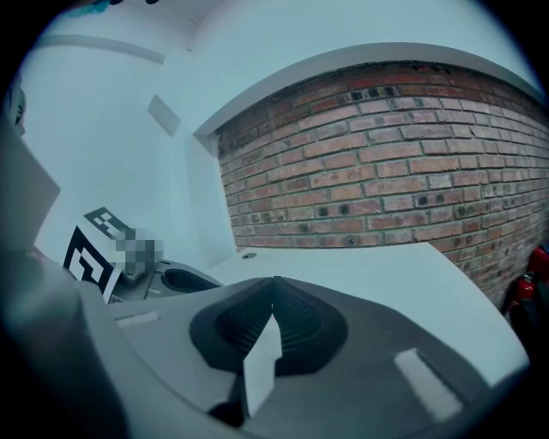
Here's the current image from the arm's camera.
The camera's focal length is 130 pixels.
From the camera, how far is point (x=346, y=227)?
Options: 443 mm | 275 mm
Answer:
443 mm
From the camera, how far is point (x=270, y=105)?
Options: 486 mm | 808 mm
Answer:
486 mm
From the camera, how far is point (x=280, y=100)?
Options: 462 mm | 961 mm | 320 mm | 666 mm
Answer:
462 mm
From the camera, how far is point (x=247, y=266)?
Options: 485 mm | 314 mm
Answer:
485 mm
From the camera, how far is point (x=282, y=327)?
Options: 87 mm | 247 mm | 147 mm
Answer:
87 mm
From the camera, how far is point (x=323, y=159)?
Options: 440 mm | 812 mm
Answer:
440 mm
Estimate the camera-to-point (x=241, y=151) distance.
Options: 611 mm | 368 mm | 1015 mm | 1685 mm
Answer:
611 mm
